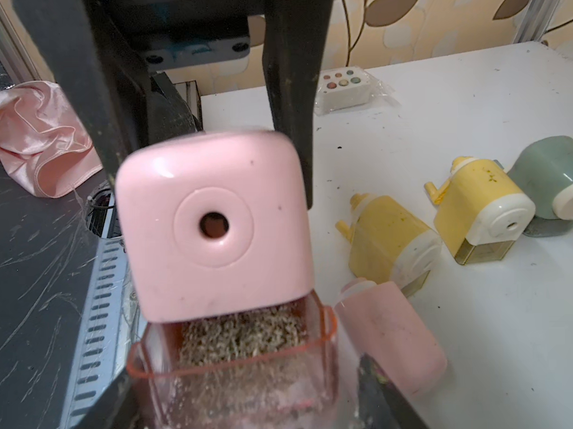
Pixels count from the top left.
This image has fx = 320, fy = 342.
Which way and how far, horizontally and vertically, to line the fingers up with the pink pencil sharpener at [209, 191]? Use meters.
0.01 metres to the left, 0.05 metres up
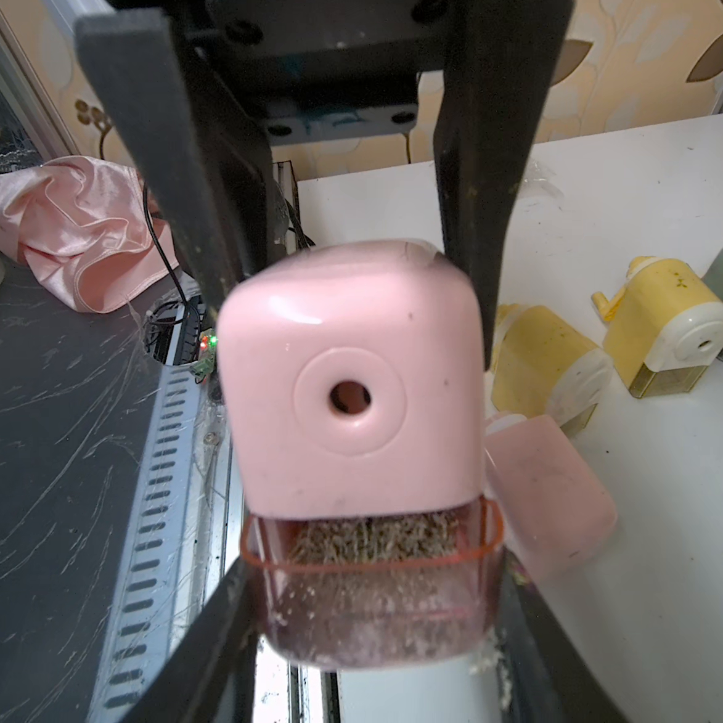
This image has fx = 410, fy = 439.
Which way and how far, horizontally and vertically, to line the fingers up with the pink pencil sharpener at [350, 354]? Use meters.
0.01 metres to the left, 0.05 metres up
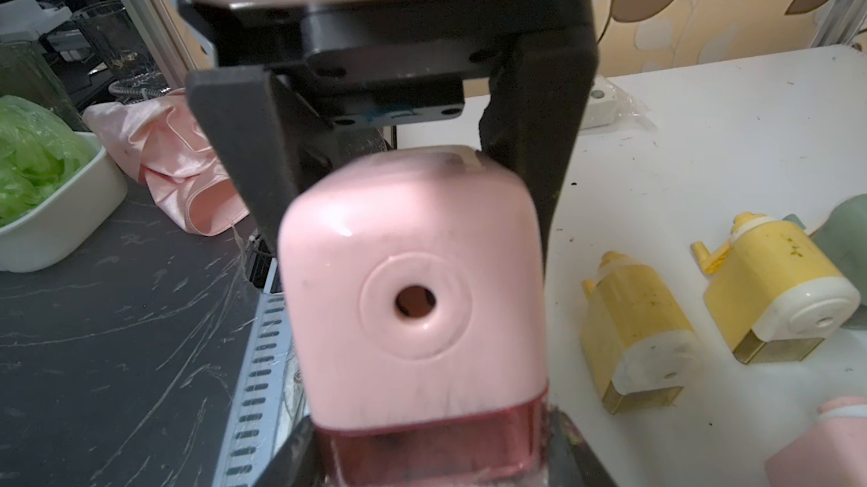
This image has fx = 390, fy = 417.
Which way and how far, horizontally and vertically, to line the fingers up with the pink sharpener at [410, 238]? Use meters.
0.01 metres to the left, 0.05 metres up
